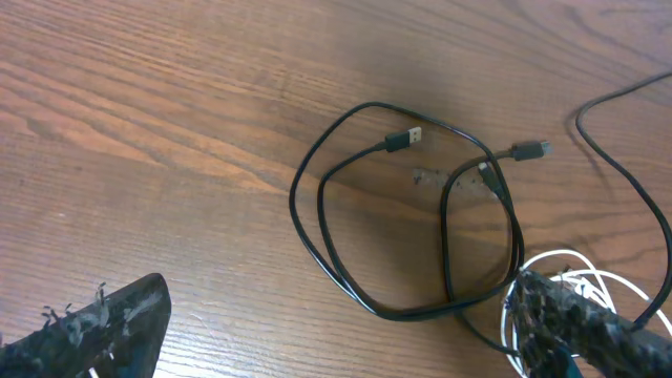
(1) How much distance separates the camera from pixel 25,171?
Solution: 252 mm.
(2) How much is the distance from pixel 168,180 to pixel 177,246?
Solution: 53 mm.
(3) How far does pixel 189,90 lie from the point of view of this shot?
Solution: 288 mm.
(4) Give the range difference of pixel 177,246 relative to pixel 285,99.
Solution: -43 mm.
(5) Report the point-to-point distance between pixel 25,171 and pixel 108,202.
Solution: 64 mm.
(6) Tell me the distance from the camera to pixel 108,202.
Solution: 256 mm.
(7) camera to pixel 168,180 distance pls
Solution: 267 mm.
